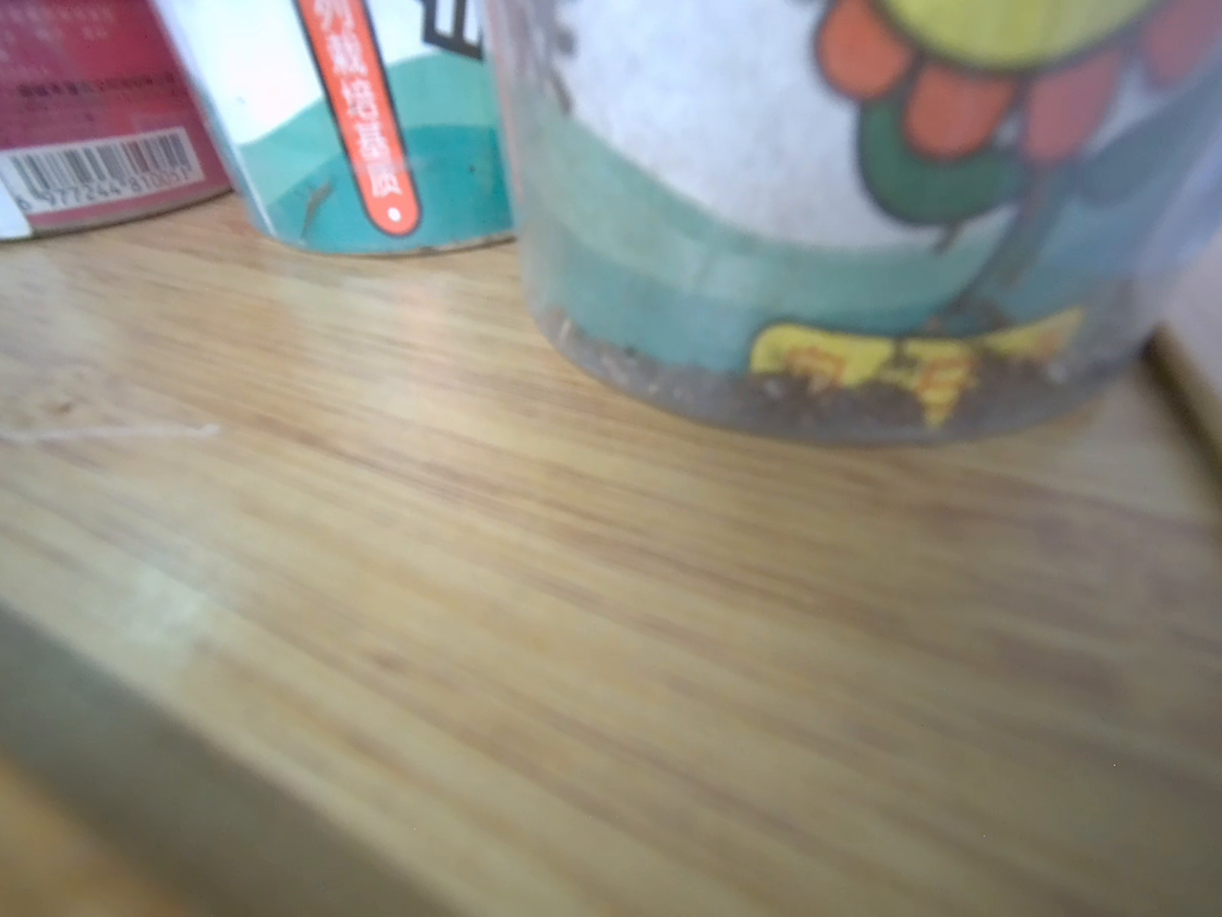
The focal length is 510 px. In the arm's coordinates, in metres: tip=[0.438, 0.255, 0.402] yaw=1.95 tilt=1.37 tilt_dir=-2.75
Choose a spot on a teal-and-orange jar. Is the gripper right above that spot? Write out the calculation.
Teal-and-orange jar: pixel (363, 159)
Spot straight below the gripper: (615, 741)
Error right in the image ≈ -0.038 m
Error up in the image ≈ 0.048 m
Image right, in the arm's axes = (cos(yaw), sin(yaw)) = (cos(1.95), sin(1.95)) = (-0.370, 0.929)
Image up, in the arm's axes = (-sin(yaw), cos(yaw)) = (-0.929, -0.370)
Move = error right * image right + error up * image up = -0.038 * (-0.370, 0.929) + 0.048 * (-0.929, -0.370) = (-0.031, -0.053) m
New position = tip + move = (0.438, 0.255) + (-0.031, -0.053) = (0.407, 0.202) m
Distance to move = sqrt((-0.031)^2 + (-0.053)^2) = 0.061 m
Lined up (within 0.02 m)? 0.061 >= 0.02, so no
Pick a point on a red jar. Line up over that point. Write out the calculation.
Red jar: pixel (87, 96)
Spot straight below the gripper: (615, 741)
Error right in the image ≈ -0.101 m
Error up in the image ≈ 0.075 m
Image right, in the arm's axes = (cos(yaw), sin(yaw)) = (cos(1.95), sin(1.95)) = (-0.370, 0.929)
Image up, in the arm's axes = (-sin(yaw), cos(yaw)) = (-0.929, -0.370)
Move = error right * image right + error up * image up = -0.101 * (-0.370, 0.929) + 0.075 * (-0.929, -0.370) = (-0.032, -0.122) m
New position = tip + move = (0.438, 0.255) + (-0.032, -0.122) = (0.406, 0.133) m
Distance to move = sqrt((-0.032)^2 + (-0.122)^2) = 0.126 m
Lined up to begin with (within 0.02 m)? 0.126 >= 0.02, so no
